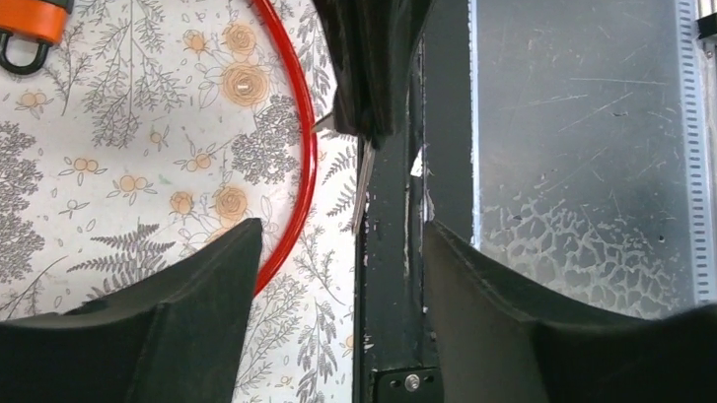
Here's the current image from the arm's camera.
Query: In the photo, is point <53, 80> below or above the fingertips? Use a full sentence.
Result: In the photo, point <53, 80> is above the fingertips.
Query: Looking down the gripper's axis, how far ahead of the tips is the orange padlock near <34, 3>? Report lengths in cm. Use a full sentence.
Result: In the gripper's forward direction, the gap from the tips to the orange padlock near <34, 3> measures 21.2 cm.
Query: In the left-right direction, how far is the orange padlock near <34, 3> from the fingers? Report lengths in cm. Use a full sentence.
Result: The lateral offset of the orange padlock near <34, 3> from the gripper fingertips is 23.0 cm to the left.
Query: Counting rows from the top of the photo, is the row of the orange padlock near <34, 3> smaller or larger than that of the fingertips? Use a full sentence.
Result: The row number is smaller for the orange padlock near <34, 3>.
